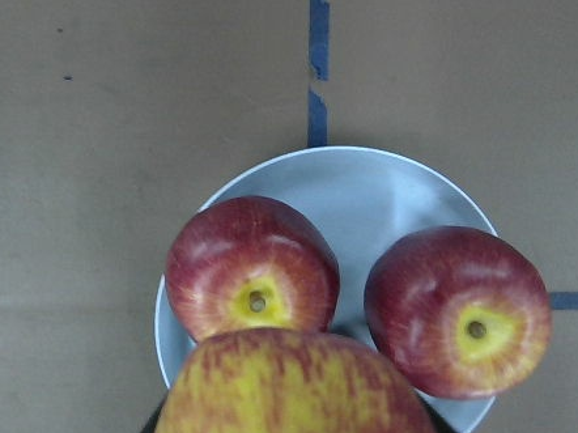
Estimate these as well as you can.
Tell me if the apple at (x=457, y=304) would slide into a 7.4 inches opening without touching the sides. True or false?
True.
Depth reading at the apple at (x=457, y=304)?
10.0 inches.
